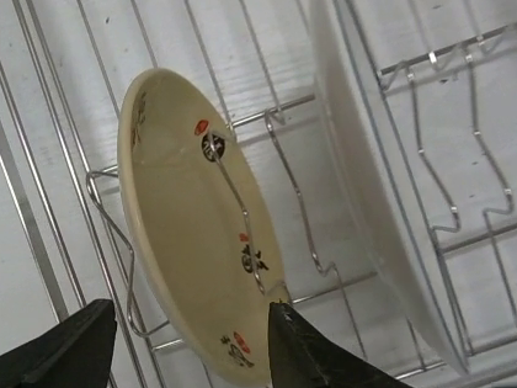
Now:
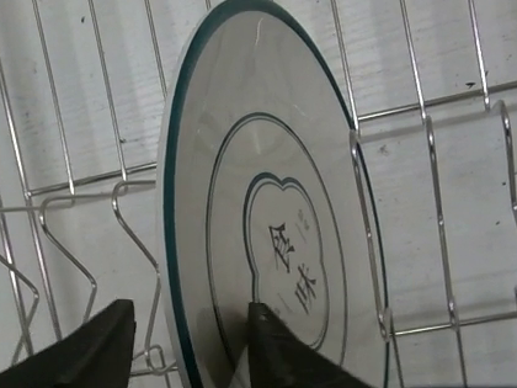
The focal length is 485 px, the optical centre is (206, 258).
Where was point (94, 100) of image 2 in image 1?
[118, 91]
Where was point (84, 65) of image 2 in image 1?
[109, 60]
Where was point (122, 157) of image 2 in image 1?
hidden
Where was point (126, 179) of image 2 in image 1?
hidden
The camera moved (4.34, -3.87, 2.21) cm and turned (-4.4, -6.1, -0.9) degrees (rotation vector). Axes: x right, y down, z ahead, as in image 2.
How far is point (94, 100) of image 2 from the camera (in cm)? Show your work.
In image 1: (118, 91)
Lens distortion: small
With the camera's turn undone = (118, 91) rotated by (4.4, 6.1, 0.9) degrees = (172, 50)
Shift in x = 172 - 94 = 78 px
Pixels from centre = 172 - 206 = -34 px
Depth = (focal length * move right - pixels from centre * move ahead) / shift = (485 * 4.34 - (-34) * 2.21) / 78 = (2104.9 - (-75.14)) / 78 = 2180.04 / 78 = 27.9 cm
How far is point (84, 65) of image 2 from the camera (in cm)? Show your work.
In image 1: (109, 60)
Lens distortion: small
With the camera's turn undone = (109, 60) rotated by (4.4, 6.1, 0.9) degrees = (163, 17)
Shift in x = 163 - 84 = 79 px
Pixels from centre = 163 - 206 = -43 px
Depth = (focal length * move right - pixels from centre * move ahead) / shift = (485 * 4.34 - (-43) * 2.21) / 79 = (2104.9 - (-95.03)) / 79 = 2199.93 / 79 = 27.8 cm
